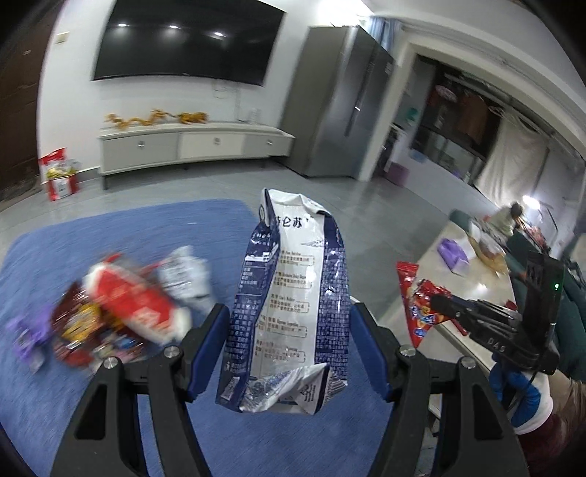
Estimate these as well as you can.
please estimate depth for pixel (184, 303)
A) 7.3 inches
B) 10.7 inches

B

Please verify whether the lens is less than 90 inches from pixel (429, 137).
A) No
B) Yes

A

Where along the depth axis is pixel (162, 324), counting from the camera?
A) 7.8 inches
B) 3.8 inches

A

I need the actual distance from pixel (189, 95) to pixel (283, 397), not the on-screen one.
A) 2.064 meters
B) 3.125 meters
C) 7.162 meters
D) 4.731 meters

A

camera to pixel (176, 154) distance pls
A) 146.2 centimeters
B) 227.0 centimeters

A

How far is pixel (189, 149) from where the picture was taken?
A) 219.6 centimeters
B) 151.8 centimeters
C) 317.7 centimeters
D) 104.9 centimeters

B

